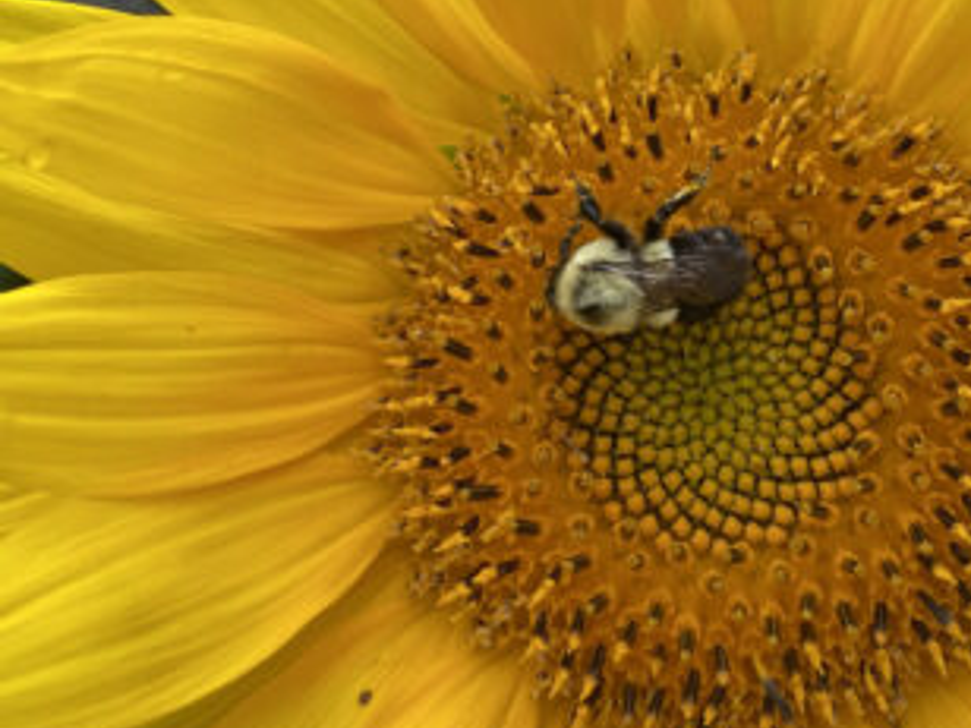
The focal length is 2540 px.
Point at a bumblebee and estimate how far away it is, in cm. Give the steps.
Position in the image: (647, 269)
Edge pixels: (550, 282), (748, 256)
Apparent span = sqrt((748 - 550)**2 + (282 - 256)**2) = 200 px
True span ~ 1.5 cm
Distance = focal length * true span / apparent span = 2540 * 1.5 / 200 = 19.1 cm
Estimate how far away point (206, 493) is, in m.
0.199
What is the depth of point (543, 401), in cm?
21.2
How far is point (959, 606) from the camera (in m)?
0.207
